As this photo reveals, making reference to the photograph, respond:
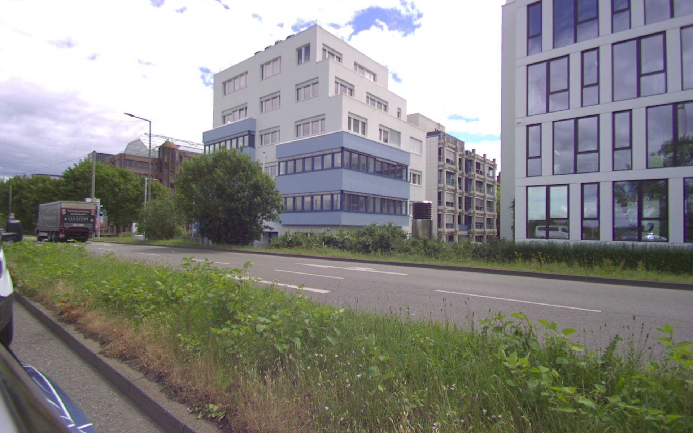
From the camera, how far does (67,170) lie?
70.6 metres

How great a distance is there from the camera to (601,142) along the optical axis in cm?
1875

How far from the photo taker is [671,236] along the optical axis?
55.6 ft

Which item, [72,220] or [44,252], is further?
[72,220]

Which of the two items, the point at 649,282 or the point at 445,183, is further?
the point at 445,183

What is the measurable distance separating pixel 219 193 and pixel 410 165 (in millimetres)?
26103

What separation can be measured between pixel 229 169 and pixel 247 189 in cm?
194

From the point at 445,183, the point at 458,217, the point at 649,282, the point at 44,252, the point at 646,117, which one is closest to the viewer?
the point at 649,282

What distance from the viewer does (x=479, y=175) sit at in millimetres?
70797

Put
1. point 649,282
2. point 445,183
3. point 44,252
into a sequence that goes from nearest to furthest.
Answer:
point 649,282, point 44,252, point 445,183

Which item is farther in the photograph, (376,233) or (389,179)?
(389,179)

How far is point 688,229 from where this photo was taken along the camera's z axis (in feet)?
54.4

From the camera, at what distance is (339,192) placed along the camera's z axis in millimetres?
31092

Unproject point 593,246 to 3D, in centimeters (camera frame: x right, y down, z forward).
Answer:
(1270, 155, 1809)

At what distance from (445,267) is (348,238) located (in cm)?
1233

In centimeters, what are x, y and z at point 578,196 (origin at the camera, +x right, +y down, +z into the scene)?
(1271, -99, 1933)

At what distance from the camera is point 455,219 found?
61901 mm

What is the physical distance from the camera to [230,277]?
1009cm

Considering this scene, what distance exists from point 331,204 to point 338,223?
193 centimetres

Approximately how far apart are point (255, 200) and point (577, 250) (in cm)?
1784

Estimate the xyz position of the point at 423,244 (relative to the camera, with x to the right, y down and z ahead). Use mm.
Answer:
(4811, 1651, 21145)

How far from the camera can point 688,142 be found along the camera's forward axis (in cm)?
1671

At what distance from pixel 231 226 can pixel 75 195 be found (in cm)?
6234
